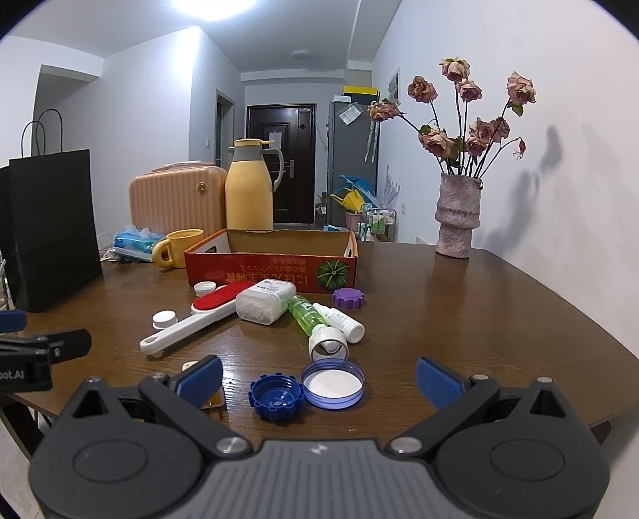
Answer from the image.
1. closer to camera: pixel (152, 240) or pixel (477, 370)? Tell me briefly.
Pixel (477, 370) sits closer.
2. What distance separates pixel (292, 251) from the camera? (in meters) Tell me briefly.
That's 0.745m.
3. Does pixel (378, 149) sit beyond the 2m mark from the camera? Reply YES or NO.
YES
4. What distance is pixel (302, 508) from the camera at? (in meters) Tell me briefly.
Maybe 0.039m.
